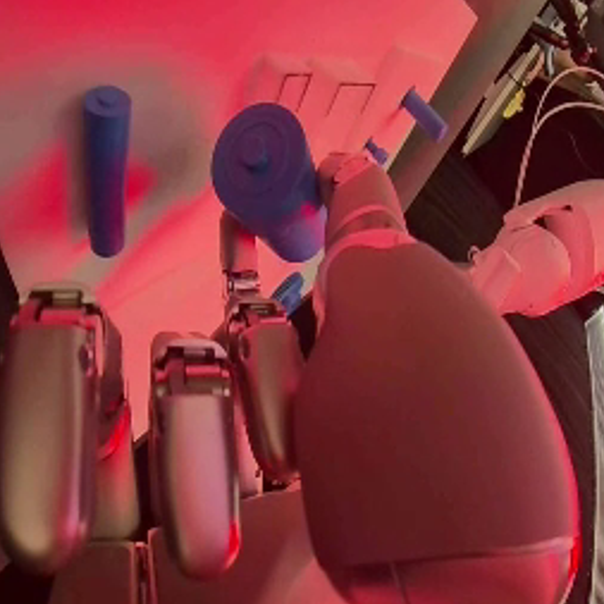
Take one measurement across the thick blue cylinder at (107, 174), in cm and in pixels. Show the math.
Actual size ≈ 4.8 cm
Endpoints: (107, 87), (107, 256)
Size in pixels = 256 - 87 = 169 px
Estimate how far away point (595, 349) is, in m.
2.35
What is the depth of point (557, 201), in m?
0.32
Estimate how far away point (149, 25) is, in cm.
7.5
